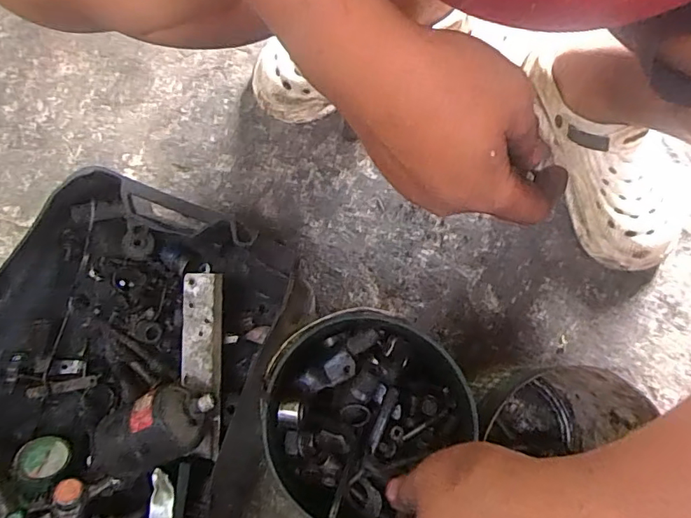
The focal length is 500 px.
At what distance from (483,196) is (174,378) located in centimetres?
44.2

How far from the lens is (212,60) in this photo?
27.34 inches

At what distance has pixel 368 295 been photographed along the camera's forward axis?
0.623 m

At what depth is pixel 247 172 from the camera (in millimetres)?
660

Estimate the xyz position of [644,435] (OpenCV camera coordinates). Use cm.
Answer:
(12.6, 7.4, 21.1)

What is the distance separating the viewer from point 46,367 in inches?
22.54

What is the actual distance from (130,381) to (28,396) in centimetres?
11.7

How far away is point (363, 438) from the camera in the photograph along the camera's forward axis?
438mm

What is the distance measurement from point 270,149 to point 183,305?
0.235m

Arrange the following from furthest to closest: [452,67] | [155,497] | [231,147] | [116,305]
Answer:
[231,147], [116,305], [155,497], [452,67]

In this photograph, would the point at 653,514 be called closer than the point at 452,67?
Yes

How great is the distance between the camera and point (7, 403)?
1.857 ft

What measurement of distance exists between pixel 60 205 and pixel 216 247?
18.4 cm

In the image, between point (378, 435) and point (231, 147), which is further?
point (231, 147)

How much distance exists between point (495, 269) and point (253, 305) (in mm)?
304

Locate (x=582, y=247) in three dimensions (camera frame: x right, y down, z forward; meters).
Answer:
(0.296, -0.015, 0.627)

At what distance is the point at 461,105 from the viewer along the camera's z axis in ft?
0.799

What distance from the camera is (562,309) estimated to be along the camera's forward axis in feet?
2.019

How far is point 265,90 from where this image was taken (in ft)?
2.083

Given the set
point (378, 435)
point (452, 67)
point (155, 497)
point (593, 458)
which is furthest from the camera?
point (155, 497)

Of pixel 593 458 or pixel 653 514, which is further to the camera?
pixel 593 458

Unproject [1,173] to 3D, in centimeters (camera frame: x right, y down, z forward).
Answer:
(-44.4, -11.1, 64.8)

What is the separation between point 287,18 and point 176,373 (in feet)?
1.462
